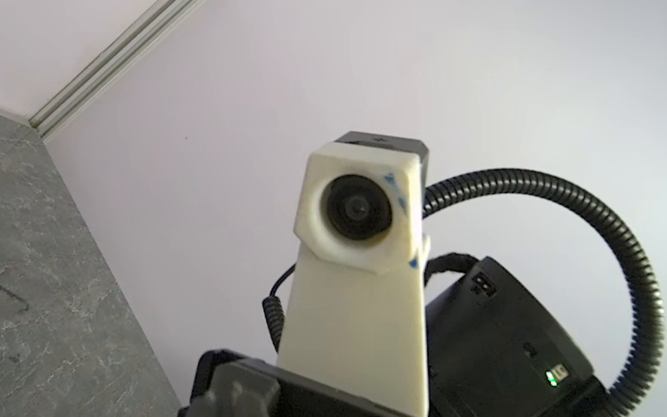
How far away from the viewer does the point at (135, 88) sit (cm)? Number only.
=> 78.4
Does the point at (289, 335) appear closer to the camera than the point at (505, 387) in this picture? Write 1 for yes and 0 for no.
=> 1
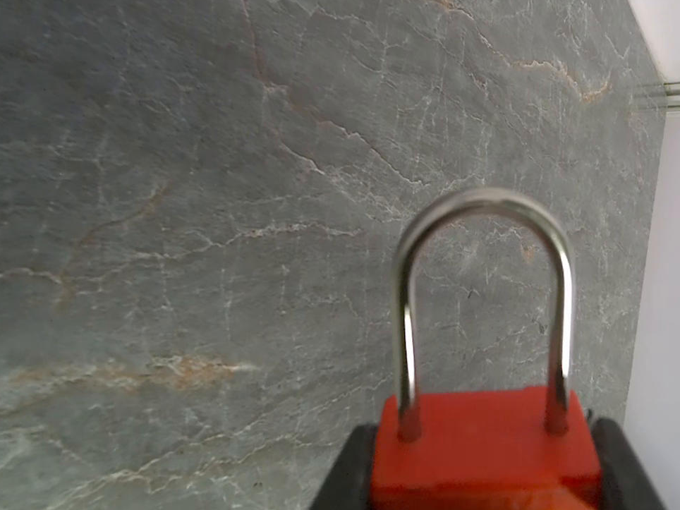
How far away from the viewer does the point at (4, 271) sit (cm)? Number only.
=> 16.2
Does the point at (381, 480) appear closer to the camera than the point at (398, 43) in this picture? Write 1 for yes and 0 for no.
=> 1
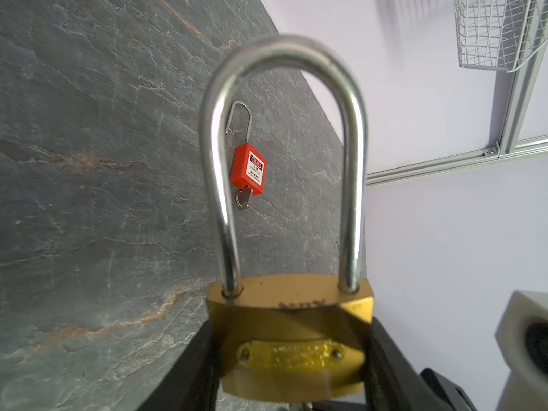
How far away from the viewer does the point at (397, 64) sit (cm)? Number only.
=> 47.3
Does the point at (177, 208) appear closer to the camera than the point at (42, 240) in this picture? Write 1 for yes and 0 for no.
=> 0
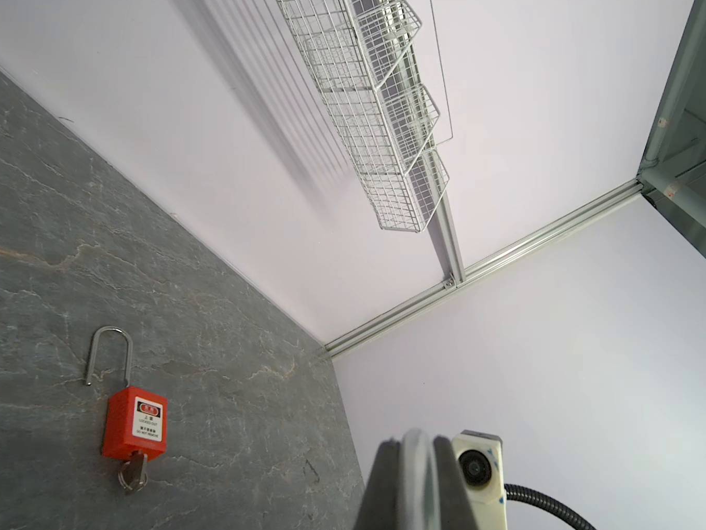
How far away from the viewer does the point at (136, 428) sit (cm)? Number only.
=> 30.1
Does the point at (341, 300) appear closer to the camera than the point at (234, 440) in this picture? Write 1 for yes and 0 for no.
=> 0
